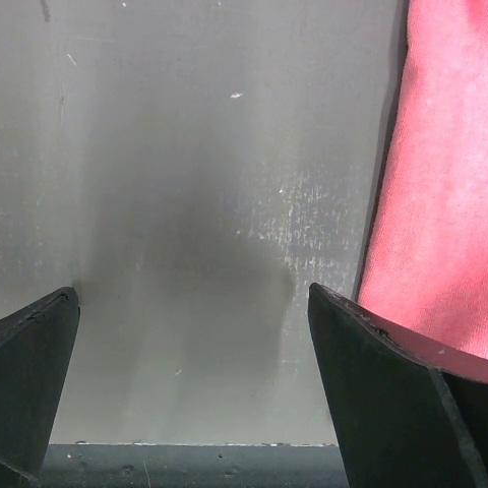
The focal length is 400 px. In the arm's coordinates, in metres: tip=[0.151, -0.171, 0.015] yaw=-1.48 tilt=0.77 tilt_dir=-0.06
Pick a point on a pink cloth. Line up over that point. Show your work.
Pink cloth: pixel (437, 259)
Where the gripper would land: (188, 291)
Offset right in the image: about 0.099 m
Offset up in the image: about 0.012 m
Image right, in the arm's axes = (cos(yaw), sin(yaw)) = (cos(-1.48), sin(-1.48)) = (0.091, -0.996)
Image up, in the arm's axes = (-sin(yaw), cos(yaw)) = (0.996, 0.091)
Move = offset right * image right + offset up * image up = 0.099 * (0.091, -0.996) + 0.012 * (0.996, 0.091) = (0.021, -0.098) m
Target = tip + move = (0.151, -0.171) + (0.021, -0.098) = (0.172, -0.269) m
Length of the move = sqrt(0.021^2 + (-0.098)^2) = 0.100 m
Lined up before the move (within 0.02 m)? 0.100 >= 0.02, so no
